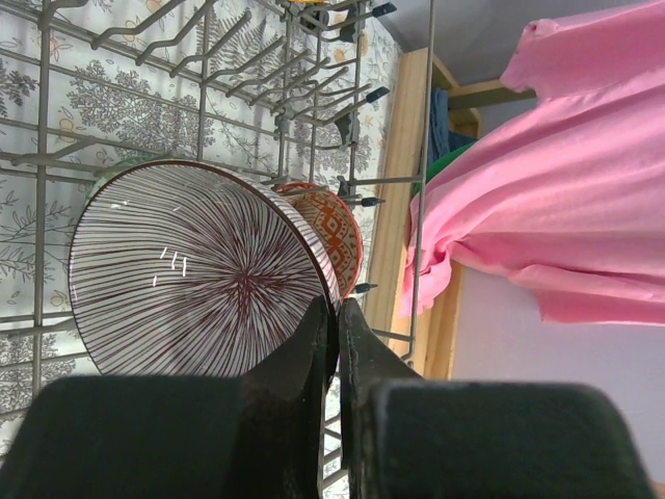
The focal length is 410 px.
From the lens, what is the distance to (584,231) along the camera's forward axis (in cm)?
56.5

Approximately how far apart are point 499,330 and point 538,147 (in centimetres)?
34.3

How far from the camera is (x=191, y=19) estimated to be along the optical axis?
348 millimetres

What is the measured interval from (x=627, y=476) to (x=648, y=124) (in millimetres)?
527

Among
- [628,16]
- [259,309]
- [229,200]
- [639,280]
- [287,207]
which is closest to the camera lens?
[287,207]

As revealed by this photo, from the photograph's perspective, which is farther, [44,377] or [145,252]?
[44,377]

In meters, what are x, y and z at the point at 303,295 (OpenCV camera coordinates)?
(-0.014, 0.017, 0.172)

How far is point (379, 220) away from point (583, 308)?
324 mm

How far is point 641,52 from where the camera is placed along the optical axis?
402mm

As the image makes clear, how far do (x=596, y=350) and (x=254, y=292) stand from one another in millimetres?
605

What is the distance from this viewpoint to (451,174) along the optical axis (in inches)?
20.86

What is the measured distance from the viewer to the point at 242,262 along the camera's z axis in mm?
181

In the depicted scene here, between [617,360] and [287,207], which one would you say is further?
[617,360]

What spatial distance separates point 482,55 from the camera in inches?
26.61

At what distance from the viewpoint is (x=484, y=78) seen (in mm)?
732

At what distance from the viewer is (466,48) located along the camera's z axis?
665 millimetres

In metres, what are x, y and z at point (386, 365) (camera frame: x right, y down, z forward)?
(0.010, 0.023, 0.085)
